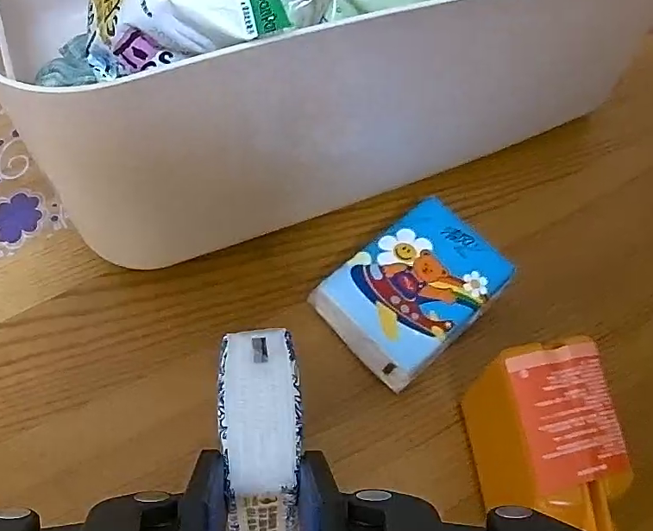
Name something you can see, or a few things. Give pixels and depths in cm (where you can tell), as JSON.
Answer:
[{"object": "small blue-and-white patterned tissue pack", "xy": [260, 413], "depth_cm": 13.0}, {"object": "wooden worktop", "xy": [110, 352]}]

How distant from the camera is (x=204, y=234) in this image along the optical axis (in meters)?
0.251

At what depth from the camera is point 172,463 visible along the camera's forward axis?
235 mm

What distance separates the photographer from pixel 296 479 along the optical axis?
4.81 inches

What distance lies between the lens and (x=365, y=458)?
23.9 centimetres

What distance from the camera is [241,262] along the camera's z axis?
0.284 metres

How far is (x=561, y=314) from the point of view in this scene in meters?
0.276

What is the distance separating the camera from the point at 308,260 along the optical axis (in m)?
0.288

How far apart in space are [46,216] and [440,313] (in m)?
0.185

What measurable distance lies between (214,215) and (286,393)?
0.122 meters

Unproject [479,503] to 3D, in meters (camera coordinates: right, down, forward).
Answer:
(0.061, 0.092, 0.234)

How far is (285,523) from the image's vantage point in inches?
4.95

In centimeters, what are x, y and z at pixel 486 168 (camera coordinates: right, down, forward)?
(8.1, -4.9, 31.3)
